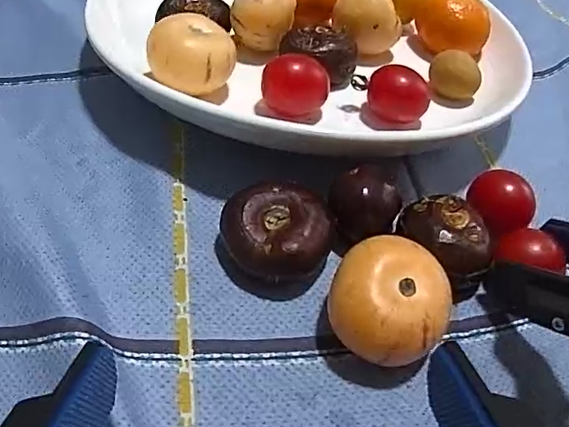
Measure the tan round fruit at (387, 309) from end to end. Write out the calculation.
True size ≈ 4.3 cm
Endpoints: (365, 360), (416, 243)
Apparent size = √((416 − 365)² + (360 − 243)²) = 128 px
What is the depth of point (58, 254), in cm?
18.1
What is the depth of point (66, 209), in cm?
19.9
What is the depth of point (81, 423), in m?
0.10
